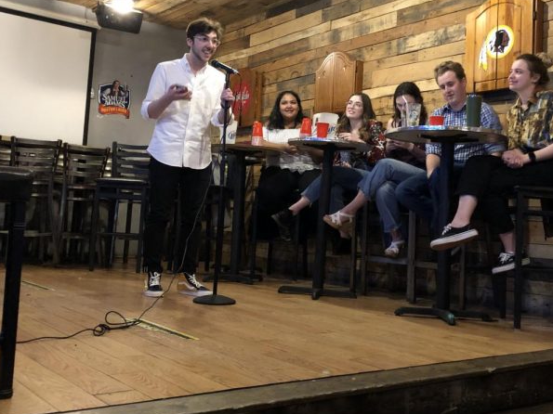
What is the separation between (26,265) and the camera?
17.6 feet

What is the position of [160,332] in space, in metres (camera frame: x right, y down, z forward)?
(-0.42, 0.46, 2.41)

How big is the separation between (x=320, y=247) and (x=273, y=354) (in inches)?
61.8

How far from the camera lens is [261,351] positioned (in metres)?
2.19

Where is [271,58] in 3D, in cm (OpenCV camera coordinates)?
(-4, -139, 599)

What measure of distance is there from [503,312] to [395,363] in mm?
1590

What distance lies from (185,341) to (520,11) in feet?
9.19

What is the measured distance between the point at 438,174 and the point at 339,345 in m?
1.31

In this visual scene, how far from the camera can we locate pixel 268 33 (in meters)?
6.05

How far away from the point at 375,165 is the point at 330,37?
1701 mm

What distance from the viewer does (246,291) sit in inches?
154

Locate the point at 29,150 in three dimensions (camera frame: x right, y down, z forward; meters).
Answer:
(-2.24, -0.52, 5.98)

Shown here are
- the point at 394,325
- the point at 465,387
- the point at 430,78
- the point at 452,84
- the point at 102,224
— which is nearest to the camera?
the point at 465,387

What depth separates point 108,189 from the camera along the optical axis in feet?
18.0

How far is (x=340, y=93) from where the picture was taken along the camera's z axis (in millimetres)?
4976

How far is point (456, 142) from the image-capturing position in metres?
3.08

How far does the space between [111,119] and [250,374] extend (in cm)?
547

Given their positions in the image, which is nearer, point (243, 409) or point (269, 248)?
point (243, 409)

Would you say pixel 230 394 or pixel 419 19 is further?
pixel 419 19

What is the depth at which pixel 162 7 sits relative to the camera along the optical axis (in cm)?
640

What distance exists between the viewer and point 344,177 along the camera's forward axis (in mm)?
4191

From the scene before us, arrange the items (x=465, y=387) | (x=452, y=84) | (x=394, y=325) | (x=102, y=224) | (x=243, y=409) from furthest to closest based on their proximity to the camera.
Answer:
1. (x=102, y=224)
2. (x=452, y=84)
3. (x=394, y=325)
4. (x=465, y=387)
5. (x=243, y=409)

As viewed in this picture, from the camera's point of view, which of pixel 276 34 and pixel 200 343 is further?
pixel 276 34
